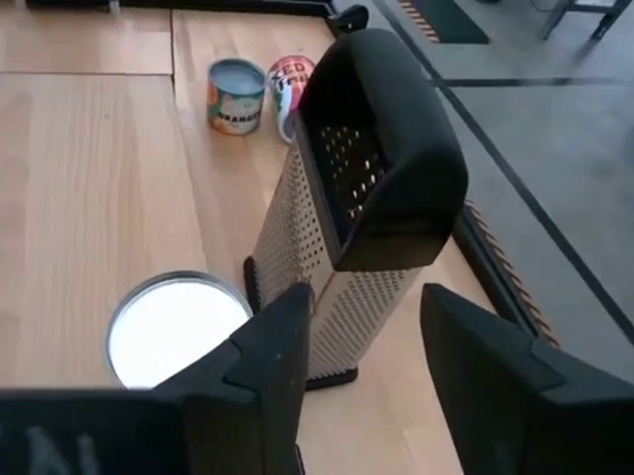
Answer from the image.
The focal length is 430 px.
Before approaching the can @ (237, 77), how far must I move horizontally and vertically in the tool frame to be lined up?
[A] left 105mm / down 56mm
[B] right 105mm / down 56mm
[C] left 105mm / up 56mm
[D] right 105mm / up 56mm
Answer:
[C]
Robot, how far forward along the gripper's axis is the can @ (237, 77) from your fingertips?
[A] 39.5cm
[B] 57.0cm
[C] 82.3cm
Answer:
[A]
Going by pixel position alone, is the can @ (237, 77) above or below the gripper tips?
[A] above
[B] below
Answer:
[A]
